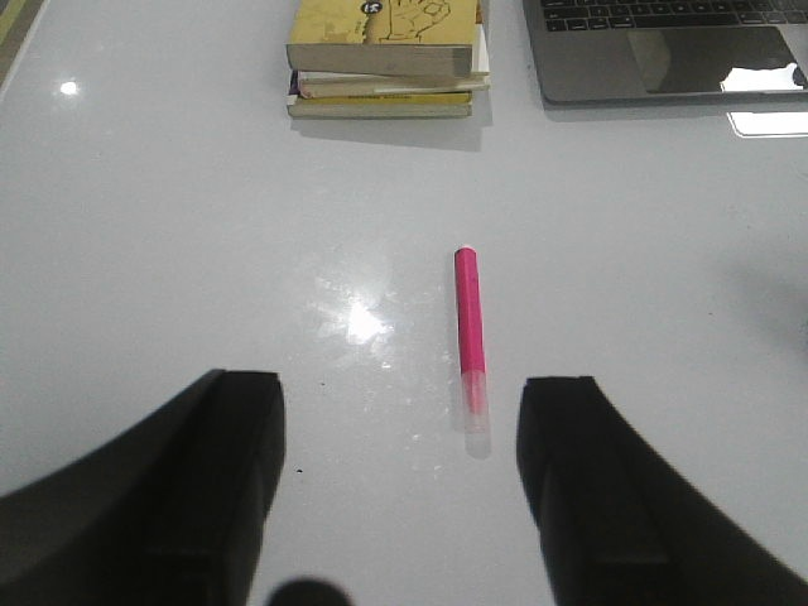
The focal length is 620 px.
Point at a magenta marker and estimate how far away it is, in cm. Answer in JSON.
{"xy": [467, 280], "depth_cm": 41.3}
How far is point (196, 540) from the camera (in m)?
0.08
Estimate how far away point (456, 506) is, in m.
0.35
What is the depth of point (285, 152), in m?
0.50
